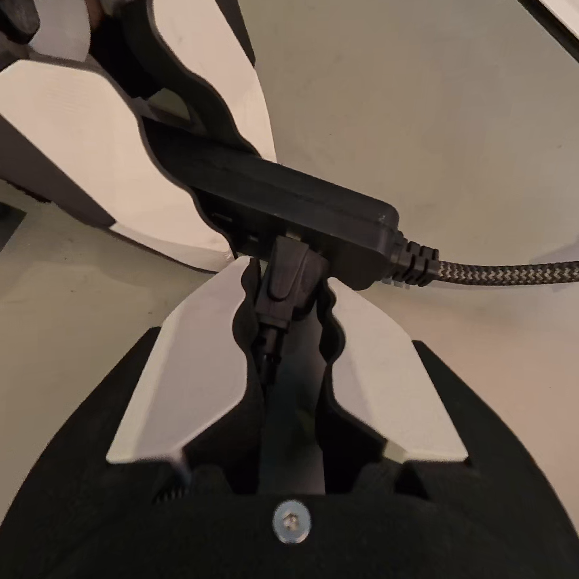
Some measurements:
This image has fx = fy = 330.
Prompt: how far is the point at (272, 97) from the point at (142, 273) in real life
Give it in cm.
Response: roughly 12.1 cm

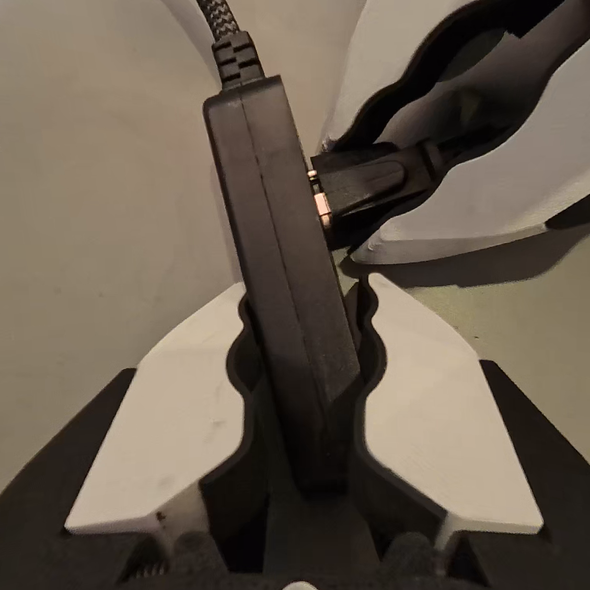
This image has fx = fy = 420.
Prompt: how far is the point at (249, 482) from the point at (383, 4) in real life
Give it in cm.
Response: roughly 11.4 cm

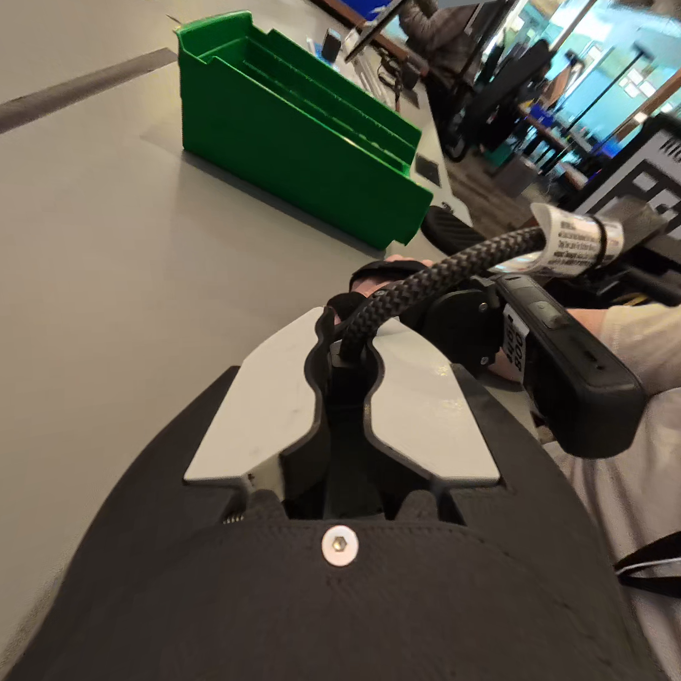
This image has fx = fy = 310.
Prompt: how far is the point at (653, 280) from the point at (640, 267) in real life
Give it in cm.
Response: roughly 1.8 cm

